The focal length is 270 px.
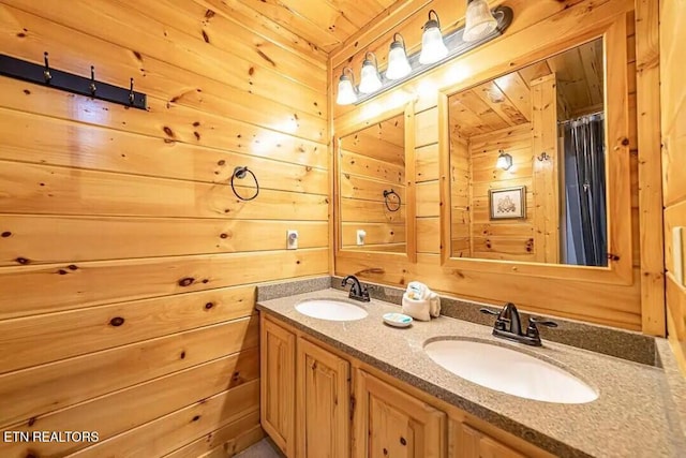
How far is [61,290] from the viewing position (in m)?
1.03

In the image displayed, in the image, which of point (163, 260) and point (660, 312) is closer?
point (660, 312)

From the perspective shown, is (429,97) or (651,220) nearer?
(651,220)

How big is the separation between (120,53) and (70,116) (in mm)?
349

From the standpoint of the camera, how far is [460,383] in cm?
73

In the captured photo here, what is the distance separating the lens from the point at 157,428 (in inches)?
48.6

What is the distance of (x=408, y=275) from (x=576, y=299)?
0.70 metres

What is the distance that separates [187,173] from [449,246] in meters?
1.33

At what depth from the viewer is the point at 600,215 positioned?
3.09 feet

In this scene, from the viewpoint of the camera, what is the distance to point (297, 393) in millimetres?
1268

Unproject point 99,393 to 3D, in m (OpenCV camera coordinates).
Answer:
(-0.98, 0.66, 1.10)

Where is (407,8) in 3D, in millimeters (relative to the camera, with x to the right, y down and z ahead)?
(358, -1218, 1517)

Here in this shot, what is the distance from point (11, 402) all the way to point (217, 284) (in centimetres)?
75

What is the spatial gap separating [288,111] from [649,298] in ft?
6.05

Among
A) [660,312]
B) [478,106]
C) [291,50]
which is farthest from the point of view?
[291,50]

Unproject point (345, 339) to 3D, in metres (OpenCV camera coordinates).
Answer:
(0.01, 0.42, 1.04)

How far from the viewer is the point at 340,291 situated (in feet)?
6.05

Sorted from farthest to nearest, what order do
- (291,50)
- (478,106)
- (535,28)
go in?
1. (291,50)
2. (478,106)
3. (535,28)

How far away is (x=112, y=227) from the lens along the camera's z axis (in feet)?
3.74

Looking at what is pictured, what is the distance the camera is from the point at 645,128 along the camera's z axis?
33.1 inches

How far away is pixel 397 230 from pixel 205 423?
1.41 m

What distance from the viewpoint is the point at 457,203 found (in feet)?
4.41
